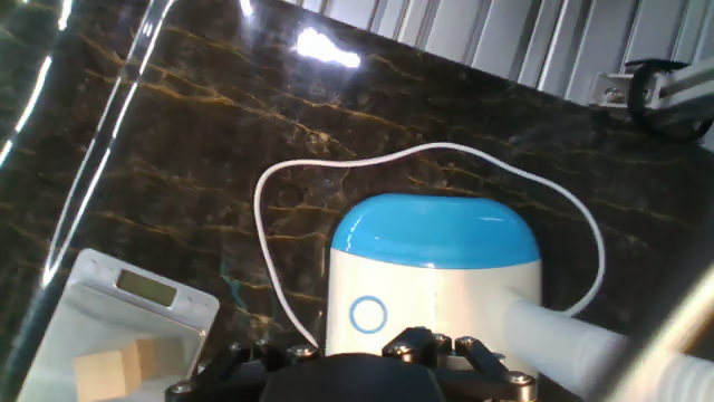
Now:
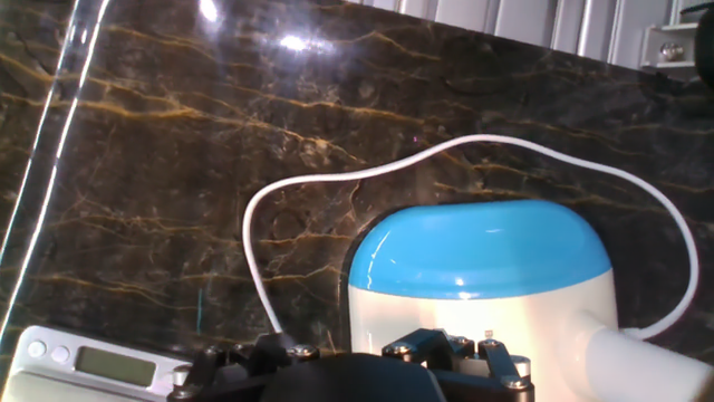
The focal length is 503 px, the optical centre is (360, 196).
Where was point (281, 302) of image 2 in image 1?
[278, 255]
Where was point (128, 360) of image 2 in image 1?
[157, 283]
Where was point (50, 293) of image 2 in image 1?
[103, 226]
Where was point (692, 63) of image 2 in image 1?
[626, 105]
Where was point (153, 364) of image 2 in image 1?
[175, 290]
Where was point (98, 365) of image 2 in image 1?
[134, 285]
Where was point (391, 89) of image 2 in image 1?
[382, 100]
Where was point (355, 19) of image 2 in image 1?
[361, 42]
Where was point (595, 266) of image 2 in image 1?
[526, 255]
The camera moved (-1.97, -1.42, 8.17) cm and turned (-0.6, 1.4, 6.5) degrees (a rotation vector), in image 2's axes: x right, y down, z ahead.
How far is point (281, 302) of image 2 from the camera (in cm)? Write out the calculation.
Match in image 1: (278, 255)
Lens distortion: small
Without the rotation = (278, 255) rotated by (0.6, -1.4, -6.5) degrees = (272, 260)
Shift in y = 260 - 302 = -42 px
Pixels from centre = 260 - 196 = 64 px
Depth = (focal length * move down - pixels from centre * move ahead) / shift = (503 * (-1.42) - 64 * 8.17) / (-42) = (-714.26 - 522.88) / (-42) = -1237.14 / (-42) = 29.5 cm
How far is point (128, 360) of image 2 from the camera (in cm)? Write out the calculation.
Match in image 1: (157, 283)
Lens distortion: small
Without the rotation = (157, 283) rotated by (0.6, -1.4, -6.5) degrees = (154, 302)
Shift in y = 302 - 360 = -58 px
Pixels from centre = 302 - 196 = 106 px
Depth = (focal length * move down - pixels from centre * move ahead) / shift = (503 * (-1.42) - 106 * 8.17) / (-58) = (-714.26 - 866.02) / (-58) = -1580.28 / (-58) = 27.2 cm
